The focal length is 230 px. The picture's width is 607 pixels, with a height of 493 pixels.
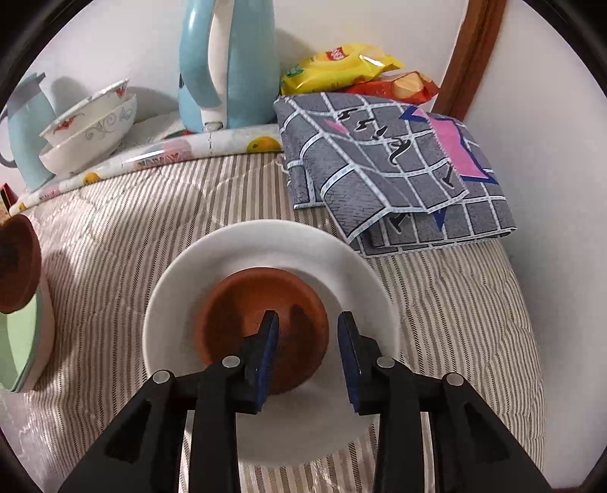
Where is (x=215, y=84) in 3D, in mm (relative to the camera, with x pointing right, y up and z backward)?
(-103, 192, -189)

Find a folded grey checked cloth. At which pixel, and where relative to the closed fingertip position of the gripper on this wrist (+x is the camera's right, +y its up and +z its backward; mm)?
(395,166), offset (82, 126, -74)

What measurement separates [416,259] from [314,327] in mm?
128

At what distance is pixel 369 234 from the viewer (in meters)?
0.193

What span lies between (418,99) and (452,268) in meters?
0.201

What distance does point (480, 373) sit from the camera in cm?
14.6

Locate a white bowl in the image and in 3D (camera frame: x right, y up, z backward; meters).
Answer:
[265,242], at (-0.024, 0.009, -0.128)

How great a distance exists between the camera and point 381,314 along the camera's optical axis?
0.359 ft

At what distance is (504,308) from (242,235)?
26.4 centimetres

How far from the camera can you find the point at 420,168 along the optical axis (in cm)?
21.2

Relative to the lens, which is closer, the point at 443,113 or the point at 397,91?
the point at 397,91

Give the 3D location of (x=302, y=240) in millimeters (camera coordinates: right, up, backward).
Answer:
(-3, 10, -127)

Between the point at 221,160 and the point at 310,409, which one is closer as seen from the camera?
the point at 310,409

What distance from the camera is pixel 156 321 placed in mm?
93

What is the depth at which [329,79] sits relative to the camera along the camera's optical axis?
24.9 cm

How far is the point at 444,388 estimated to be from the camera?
61mm

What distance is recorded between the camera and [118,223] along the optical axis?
0.183 m

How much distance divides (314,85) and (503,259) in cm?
33.8

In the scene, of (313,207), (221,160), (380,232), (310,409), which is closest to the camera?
(310,409)
